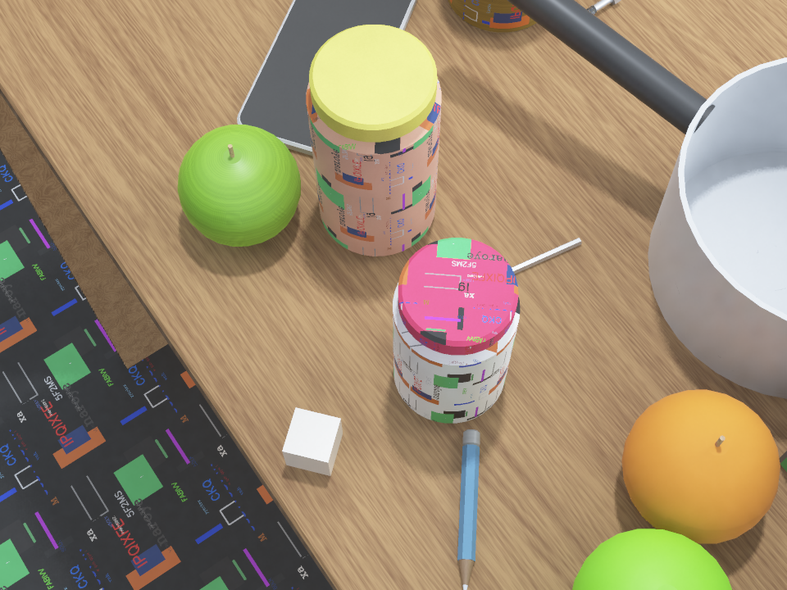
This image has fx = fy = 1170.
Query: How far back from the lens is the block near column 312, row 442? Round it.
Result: About 24 in
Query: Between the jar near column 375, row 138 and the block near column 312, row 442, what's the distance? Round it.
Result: About 7 in
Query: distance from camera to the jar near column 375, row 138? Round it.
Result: About 23 in
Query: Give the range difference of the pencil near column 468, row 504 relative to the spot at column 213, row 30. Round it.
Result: About -6 in
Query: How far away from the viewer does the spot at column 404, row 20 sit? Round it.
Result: About 30 in
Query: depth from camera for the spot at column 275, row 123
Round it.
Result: About 29 in
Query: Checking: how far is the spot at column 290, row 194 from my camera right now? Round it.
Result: About 26 in
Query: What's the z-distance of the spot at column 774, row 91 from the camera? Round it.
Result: About 26 in
